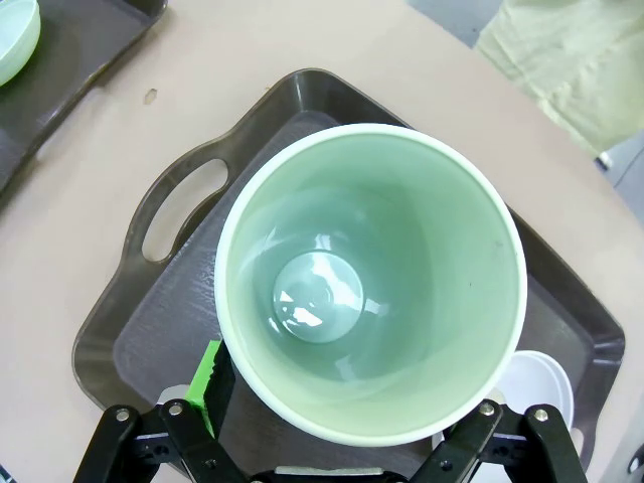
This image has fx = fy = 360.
[INFO] farther of the spot at (620, 173) and the pale bowl near (535, 387): The spot at (620, 173)
[INFO] the spot at (96, 104) camera distance: 253 millimeters
[INFO] camera-nearest of the spot at (253, 186) and the spot at (460, 292): The spot at (253, 186)
